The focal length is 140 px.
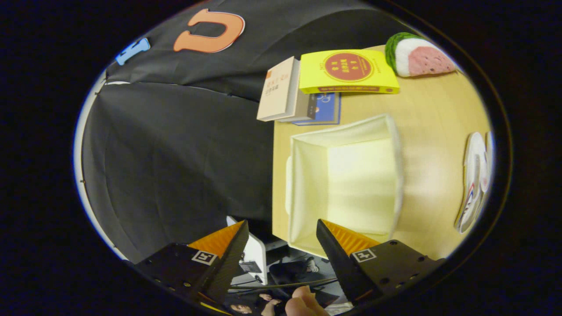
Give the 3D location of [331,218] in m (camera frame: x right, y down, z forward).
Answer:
(0.125, 0.181, 0.341)

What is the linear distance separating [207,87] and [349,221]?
103.2cm

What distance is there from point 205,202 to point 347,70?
1076mm

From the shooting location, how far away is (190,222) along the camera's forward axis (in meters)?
0.735

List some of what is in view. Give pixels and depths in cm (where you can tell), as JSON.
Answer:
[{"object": "yellow flat box", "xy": [349, 70], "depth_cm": 26.8}, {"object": "watermelon-slice plush", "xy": [417, 55]}, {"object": "wooden table", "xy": [434, 114]}, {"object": "cream fabric storage box", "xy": [307, 184], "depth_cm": 30.8}]

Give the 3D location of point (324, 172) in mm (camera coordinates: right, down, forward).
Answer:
(104, 35, 365)

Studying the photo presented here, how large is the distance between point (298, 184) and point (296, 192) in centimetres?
2.1

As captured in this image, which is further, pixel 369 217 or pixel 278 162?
pixel 278 162

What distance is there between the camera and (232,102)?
822mm

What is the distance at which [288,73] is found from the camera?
0.392m

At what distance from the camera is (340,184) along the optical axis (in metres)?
0.342

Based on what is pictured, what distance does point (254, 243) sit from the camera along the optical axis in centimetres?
66.7

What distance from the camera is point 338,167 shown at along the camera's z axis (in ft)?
1.161

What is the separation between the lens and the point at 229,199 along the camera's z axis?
92.7 cm

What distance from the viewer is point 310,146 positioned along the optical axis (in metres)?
0.329

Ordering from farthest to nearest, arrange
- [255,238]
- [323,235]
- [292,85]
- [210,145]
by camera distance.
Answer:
[210,145] → [255,238] → [292,85] → [323,235]

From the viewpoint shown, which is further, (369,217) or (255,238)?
(255,238)

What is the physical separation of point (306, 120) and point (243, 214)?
3.093 feet
